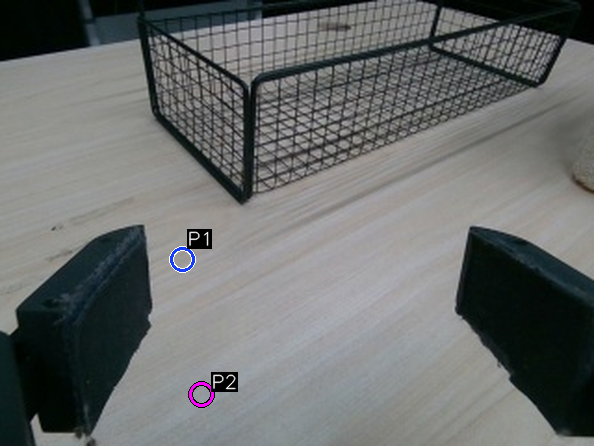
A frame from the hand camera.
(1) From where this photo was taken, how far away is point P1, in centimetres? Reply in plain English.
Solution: It's 22.1 centimeters away.
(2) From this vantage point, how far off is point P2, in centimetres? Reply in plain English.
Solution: 16.4 centimeters or so.
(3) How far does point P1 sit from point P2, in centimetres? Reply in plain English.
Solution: Somewhere around 8.0 centimeters.
